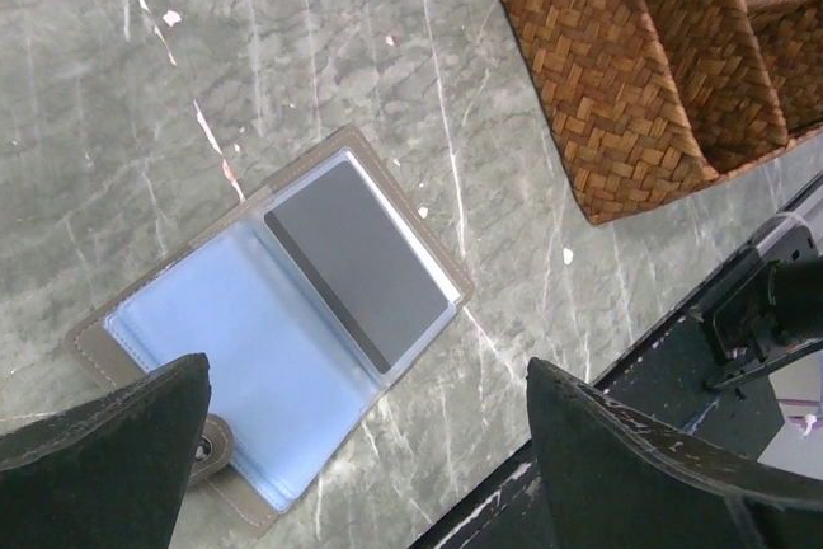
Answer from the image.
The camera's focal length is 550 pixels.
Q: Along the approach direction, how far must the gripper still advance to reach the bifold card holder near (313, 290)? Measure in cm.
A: About 7.0 centimetres.
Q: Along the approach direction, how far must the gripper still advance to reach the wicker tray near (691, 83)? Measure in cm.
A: About 26.9 centimetres.
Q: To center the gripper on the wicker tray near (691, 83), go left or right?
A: The answer is right.
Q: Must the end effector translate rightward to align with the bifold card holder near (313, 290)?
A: no
